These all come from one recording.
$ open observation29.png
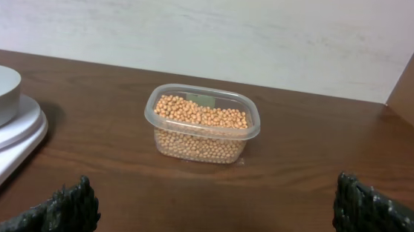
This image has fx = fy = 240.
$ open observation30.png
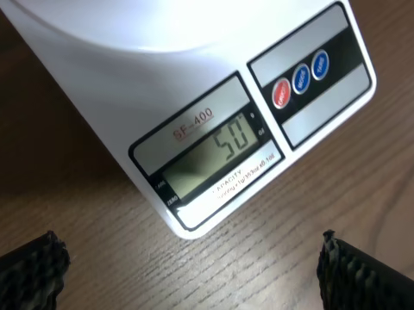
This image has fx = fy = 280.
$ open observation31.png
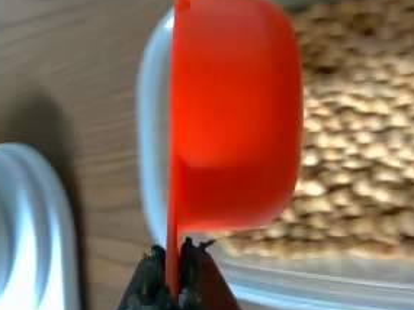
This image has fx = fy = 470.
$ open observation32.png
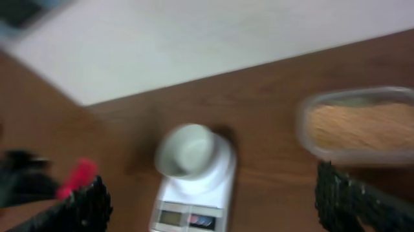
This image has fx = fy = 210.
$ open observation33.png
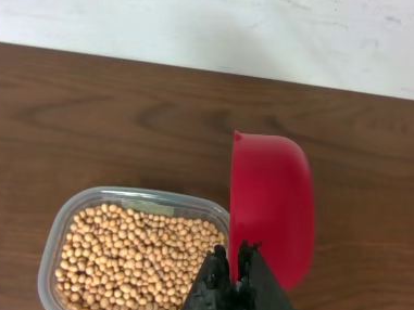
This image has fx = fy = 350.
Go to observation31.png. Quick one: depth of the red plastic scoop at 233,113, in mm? About 95 mm from the camera.
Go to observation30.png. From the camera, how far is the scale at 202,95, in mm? Roughly 136 mm from the viewpoint.
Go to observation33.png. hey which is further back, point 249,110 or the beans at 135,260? That's point 249,110.
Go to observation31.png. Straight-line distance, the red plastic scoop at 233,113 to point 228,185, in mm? The distance is about 15 mm.
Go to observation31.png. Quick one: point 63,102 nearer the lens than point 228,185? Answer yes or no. no
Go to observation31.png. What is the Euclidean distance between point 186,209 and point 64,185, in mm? 267 mm or so.
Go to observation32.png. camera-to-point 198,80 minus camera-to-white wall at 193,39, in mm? Point 198,80 is 116 mm farther back.
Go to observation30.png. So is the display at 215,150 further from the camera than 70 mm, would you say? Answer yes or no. yes
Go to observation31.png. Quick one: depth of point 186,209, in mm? Approximately 96 mm.
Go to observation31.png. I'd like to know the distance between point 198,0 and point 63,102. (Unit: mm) 264 mm
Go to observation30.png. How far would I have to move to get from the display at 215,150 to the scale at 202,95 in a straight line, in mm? It's about 28 mm.
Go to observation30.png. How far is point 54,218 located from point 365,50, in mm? Approximately 197 mm.
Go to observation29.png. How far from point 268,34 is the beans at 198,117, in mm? My estimate is 345 mm.
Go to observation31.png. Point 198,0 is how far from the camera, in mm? It's roughly 105 mm from the lens.
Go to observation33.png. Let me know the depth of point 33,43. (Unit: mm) The camera is 464 mm from point 33,43.
